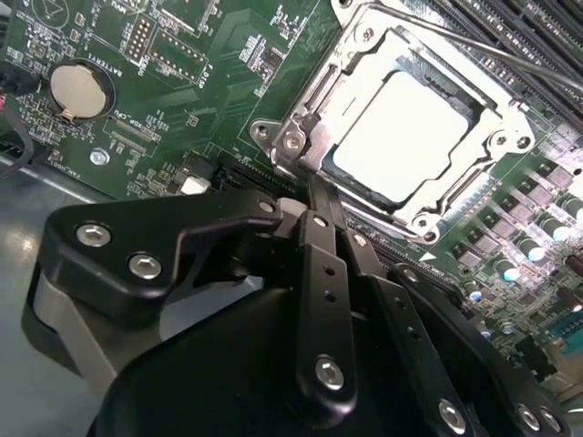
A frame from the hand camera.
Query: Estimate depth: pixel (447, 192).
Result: The camera is 6.3 inches from pixel (447, 192).
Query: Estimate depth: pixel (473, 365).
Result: The camera is 3.6 inches from pixel (473, 365).
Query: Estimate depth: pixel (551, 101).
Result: The camera is 5.5 inches from pixel (551, 101).
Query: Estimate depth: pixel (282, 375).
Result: The camera is 2.6 inches from pixel (282, 375).
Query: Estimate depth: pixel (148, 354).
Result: The camera is 2.4 inches from pixel (148, 354).
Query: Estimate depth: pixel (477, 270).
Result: The camera is 7.4 inches from pixel (477, 270).
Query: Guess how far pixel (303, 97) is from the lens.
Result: Pixel (303, 97) sits about 5.5 inches away.
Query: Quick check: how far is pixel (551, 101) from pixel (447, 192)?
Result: The distance is about 2.0 inches.
